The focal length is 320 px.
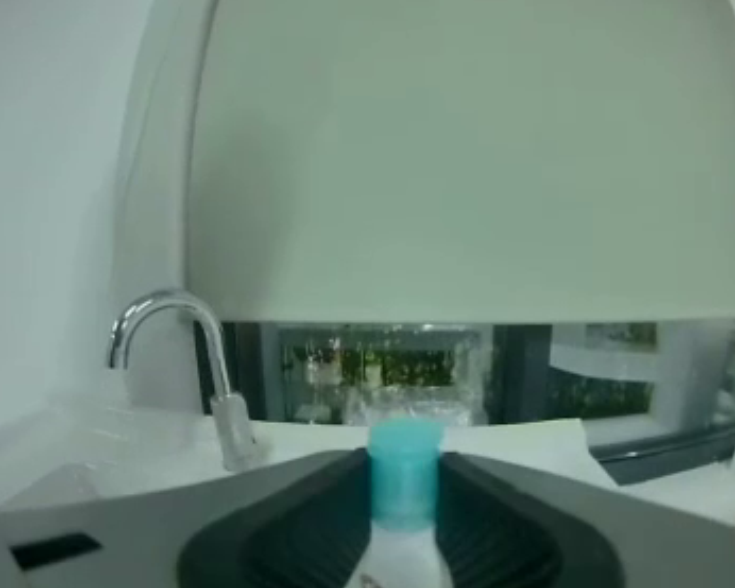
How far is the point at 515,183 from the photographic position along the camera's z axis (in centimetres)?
55.2

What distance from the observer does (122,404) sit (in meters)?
0.51

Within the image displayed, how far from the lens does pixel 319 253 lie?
0.61 meters

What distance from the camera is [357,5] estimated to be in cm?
55.5

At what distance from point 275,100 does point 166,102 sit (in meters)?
0.23

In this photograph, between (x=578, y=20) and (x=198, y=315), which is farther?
(x=578, y=20)

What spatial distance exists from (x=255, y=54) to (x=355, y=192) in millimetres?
401

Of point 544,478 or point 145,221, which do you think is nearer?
point 544,478

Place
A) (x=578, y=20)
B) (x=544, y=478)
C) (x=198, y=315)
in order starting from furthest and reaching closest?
1. (x=578, y=20)
2. (x=198, y=315)
3. (x=544, y=478)

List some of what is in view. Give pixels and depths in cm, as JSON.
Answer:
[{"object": "pale roller blind", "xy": [470, 90], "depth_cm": 54.5}]

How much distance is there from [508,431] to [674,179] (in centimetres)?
67.2

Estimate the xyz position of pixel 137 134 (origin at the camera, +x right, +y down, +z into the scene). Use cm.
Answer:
(-43.8, -29.2, 50.6)

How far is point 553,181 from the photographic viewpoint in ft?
1.78

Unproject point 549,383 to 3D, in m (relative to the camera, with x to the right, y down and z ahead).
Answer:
(0.403, 0.204, 0.632)

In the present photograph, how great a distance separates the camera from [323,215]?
0.61 m

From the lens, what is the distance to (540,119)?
0.53 metres

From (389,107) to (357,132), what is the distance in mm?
81

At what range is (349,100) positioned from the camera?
0.58 m
